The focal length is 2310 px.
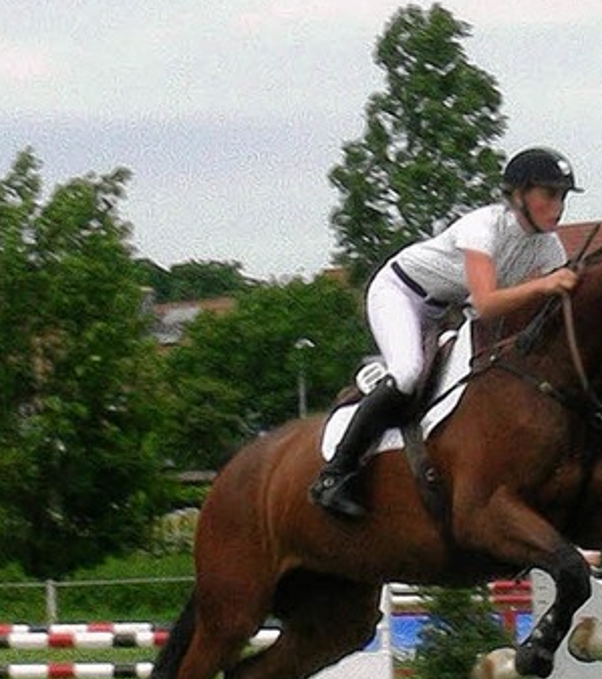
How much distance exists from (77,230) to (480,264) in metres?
29.0

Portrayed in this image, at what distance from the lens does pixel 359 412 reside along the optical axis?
259 inches

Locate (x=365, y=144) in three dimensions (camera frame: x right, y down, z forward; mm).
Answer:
(1335, -4056, 48330)

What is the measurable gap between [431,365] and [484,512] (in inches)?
26.6

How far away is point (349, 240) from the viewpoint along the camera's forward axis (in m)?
48.3

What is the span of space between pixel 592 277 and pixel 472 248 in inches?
13.5

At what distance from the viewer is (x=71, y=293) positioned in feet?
114

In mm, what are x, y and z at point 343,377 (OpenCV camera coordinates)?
(1176, 1066, 64310)

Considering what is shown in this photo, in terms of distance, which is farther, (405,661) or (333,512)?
(405,661)

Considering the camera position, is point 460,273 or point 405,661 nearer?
point 460,273

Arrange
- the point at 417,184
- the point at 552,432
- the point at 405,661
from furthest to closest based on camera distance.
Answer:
the point at 417,184, the point at 405,661, the point at 552,432

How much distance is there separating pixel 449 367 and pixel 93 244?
28.6 meters

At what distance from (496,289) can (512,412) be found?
372mm

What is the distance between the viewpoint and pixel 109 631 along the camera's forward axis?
1128cm

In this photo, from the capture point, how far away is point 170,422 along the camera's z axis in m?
36.9

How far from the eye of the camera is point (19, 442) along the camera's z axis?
34.7 m

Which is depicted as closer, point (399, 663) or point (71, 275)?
point (399, 663)

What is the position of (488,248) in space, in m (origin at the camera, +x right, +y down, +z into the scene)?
(0.52, -0.25, 6.47)

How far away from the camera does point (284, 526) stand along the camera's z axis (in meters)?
6.83

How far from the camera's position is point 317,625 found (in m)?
6.97

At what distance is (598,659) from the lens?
5858mm

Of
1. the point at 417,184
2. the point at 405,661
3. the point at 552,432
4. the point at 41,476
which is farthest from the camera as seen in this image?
the point at 417,184

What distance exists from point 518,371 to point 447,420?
0.26 metres
